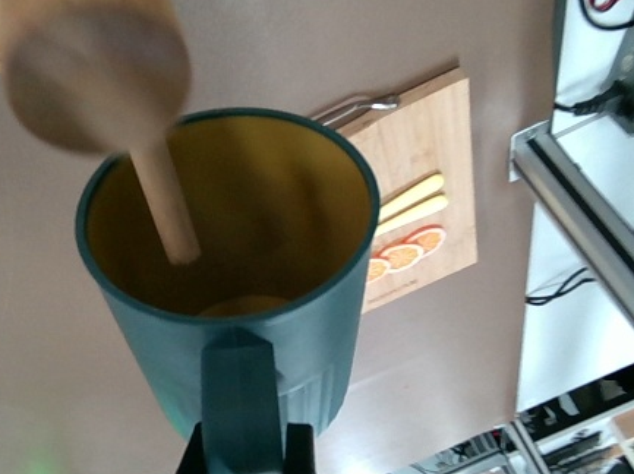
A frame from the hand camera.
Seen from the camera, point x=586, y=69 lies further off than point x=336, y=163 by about 41.0 centimeters.
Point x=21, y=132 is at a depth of 39.9 centimeters.
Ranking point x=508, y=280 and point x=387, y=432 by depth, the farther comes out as point x=387, y=432.
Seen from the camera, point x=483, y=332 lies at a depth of 102.5 centimeters.
